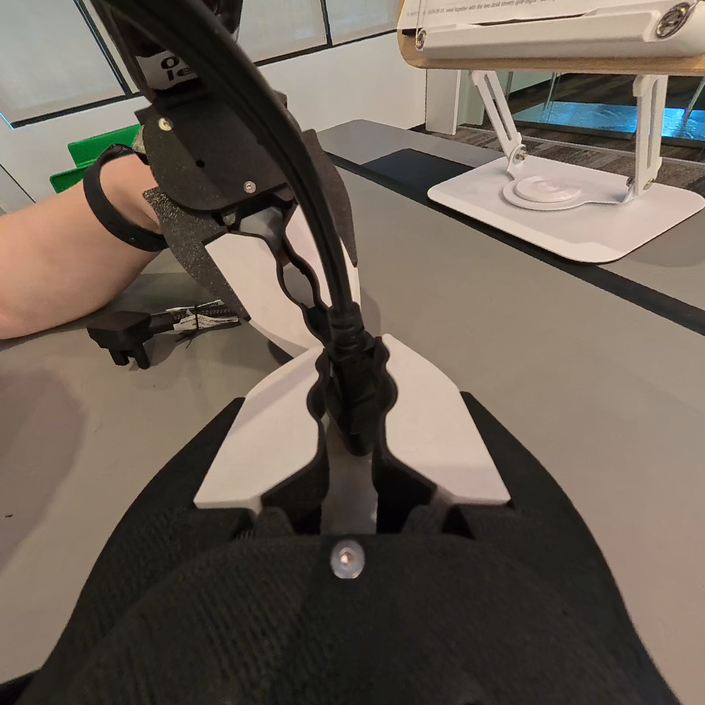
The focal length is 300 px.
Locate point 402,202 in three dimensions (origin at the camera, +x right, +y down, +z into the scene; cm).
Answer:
(6.3, -19.0, 37.5)

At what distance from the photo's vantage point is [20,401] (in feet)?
0.802

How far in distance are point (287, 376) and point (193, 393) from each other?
157mm

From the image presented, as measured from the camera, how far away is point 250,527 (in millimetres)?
64

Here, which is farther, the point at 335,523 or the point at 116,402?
the point at 116,402

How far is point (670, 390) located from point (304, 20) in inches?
128.86

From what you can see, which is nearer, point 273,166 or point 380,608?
point 380,608

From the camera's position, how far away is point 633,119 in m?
2.264

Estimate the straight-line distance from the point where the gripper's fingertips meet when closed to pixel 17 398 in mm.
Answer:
300

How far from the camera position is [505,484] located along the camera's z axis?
6.6 cm

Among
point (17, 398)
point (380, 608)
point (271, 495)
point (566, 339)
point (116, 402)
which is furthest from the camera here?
point (17, 398)

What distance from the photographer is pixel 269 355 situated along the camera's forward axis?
23.5cm

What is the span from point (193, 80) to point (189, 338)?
18.8 centimetres

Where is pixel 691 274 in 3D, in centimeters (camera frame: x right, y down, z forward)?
(25.5, -5.9, 22.2)

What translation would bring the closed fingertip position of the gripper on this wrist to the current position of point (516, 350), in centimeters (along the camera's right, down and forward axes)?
(11.3, 0.5, 5.6)

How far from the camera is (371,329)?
9.27 inches

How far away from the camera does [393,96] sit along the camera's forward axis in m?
2.751

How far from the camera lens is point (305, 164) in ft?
0.235

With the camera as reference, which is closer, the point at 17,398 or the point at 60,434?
the point at 60,434

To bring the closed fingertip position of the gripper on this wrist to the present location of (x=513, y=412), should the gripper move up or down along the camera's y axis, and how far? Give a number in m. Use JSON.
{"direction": "down", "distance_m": 0.042}

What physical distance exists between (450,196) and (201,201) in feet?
1.025

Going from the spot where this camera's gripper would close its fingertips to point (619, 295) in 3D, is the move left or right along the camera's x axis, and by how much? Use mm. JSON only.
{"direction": "right", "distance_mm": 199}

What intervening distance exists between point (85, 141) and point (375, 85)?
3.051 metres

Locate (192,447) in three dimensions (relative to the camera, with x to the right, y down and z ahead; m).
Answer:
(-0.041, 0.024, 0.075)

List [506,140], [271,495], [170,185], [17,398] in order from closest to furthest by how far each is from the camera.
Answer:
1. [271,495]
2. [170,185]
3. [17,398]
4. [506,140]

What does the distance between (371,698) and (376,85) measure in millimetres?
3553

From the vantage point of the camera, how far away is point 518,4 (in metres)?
0.203
